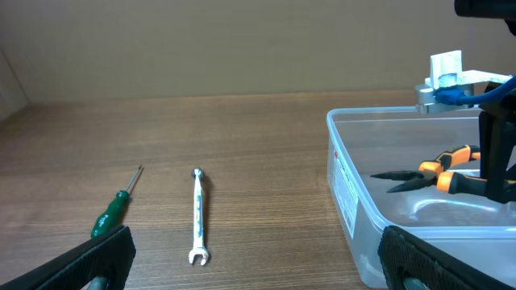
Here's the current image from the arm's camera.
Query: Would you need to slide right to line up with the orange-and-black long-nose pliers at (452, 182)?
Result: Yes.
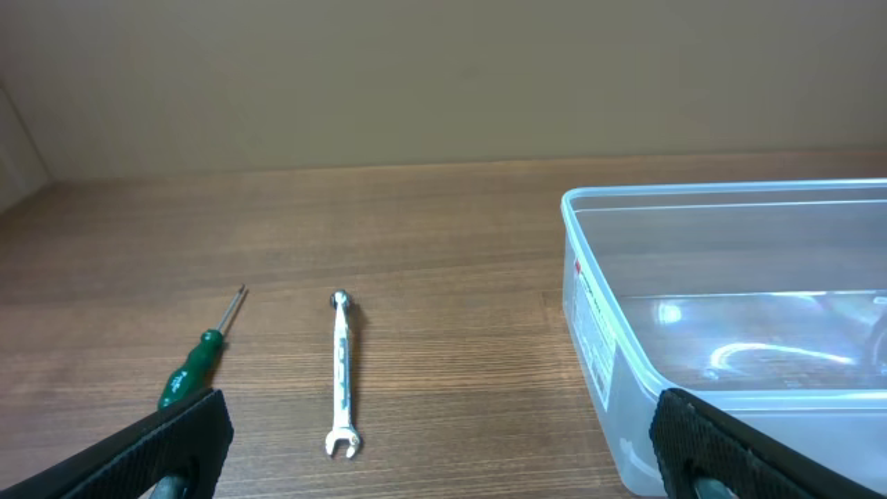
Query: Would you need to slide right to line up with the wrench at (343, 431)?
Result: No.
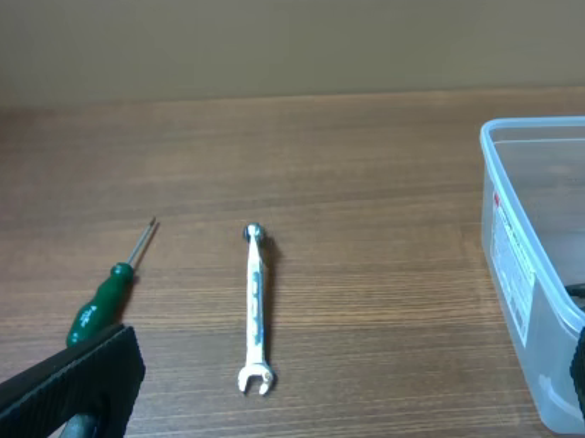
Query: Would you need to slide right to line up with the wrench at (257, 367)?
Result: No.
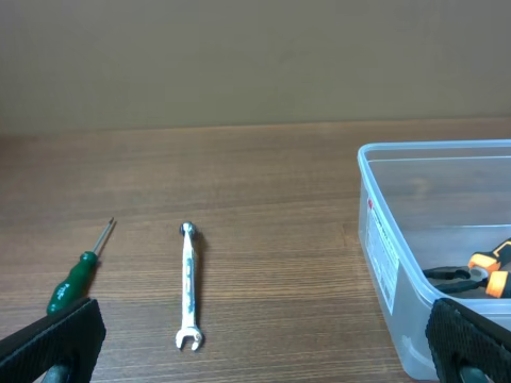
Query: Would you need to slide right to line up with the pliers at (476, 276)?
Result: Yes.
